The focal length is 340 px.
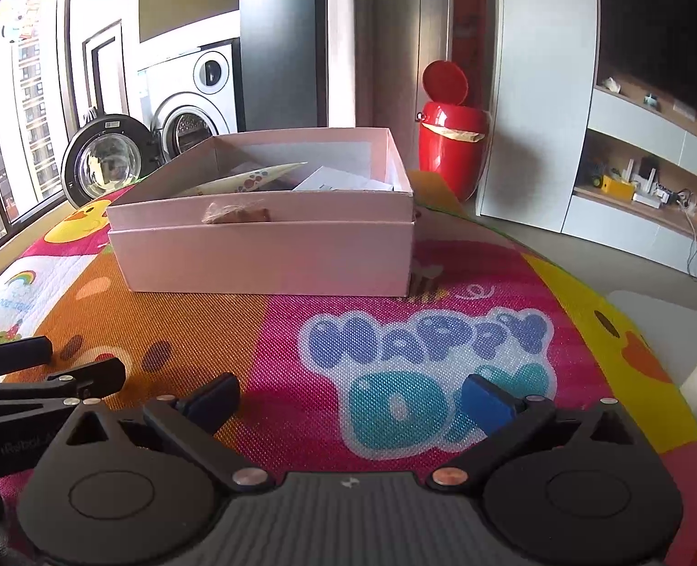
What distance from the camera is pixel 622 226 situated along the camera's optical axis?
4.228 feet

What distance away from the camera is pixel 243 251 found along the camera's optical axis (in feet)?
0.630

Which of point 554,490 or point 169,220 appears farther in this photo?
point 169,220

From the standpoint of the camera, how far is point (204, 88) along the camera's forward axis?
1128 millimetres

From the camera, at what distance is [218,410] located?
10.4 cm

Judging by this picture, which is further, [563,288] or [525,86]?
[525,86]

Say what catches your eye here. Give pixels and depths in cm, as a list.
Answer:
- white card (342, 181): 27.9 cm
- printed paper cone (251, 179): 26.9 cm

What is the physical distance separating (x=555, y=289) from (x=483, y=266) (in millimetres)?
60

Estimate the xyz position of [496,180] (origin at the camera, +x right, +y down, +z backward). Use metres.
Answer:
(0.692, -0.487, -1.442)

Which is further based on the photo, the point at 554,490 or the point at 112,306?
the point at 112,306

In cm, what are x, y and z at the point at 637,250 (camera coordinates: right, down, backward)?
(152.7, -19.1, -130.9)

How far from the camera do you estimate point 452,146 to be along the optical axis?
1.026 metres

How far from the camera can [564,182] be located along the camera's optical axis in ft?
4.293

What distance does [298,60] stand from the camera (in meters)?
0.995

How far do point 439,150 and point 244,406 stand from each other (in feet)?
3.617

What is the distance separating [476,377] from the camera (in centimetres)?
13.3

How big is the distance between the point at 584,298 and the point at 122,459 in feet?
0.956

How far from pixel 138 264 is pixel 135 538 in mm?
207
